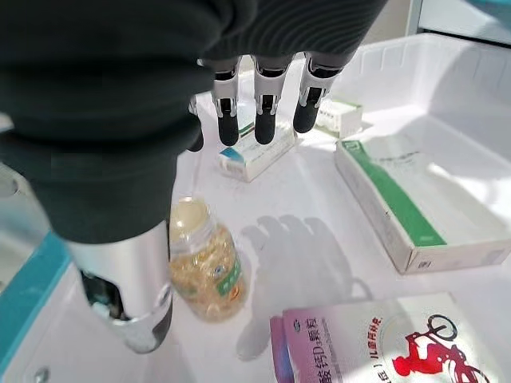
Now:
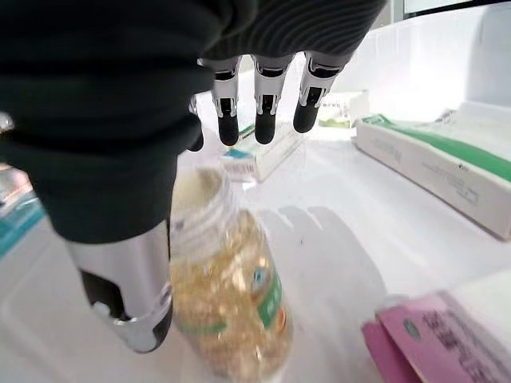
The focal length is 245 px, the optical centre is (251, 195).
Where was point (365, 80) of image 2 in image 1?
[365, 92]
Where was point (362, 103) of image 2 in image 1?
[355, 118]
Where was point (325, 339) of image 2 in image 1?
[257, 318]
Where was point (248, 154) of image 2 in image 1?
[242, 157]
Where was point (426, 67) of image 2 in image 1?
[426, 88]
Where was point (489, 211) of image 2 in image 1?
[396, 251]
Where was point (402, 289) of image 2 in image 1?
[317, 294]
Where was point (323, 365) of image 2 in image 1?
[251, 334]
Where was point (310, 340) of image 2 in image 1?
[247, 317]
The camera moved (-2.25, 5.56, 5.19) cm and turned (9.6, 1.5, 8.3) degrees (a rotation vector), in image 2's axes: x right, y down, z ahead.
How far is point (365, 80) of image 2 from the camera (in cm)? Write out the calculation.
In image 1: (365, 92)
Lens distortion: small
Corrected for the turn = (365, 92) rotated by (-9.6, -1.5, -8.3) degrees = (339, 125)
Disparity in y = 125 - 80 = 45 px
Pixels from centre = 125 - 195 = -70 px
Depth = (focal length * move down - pixels from centre * move ahead) / disparity = (245 * 5.56 - (-70) * 5.19) / 45 = (1362.2 - (-363.3)) / 45 = 1725.5 / 45 = 38.3 cm
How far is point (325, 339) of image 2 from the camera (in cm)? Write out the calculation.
In image 1: (257, 318)
Lens distortion: small
Corrected for the turn = (257, 318) rotated by (-9.6, -1.5, -8.3) degrees = (274, 372)
Disparity in x = 274 - 325 = -51 px
Pixels from centre = 274 - 251 = 23 px
Depth = (focal length * move right - pixels from centre * move ahead) / disparity = (245 * (-2.25) - 23 * 5.19) / (-51) = (-551.25 - 119.37) / (-51) = -670.62 / (-51) = 13.1 cm
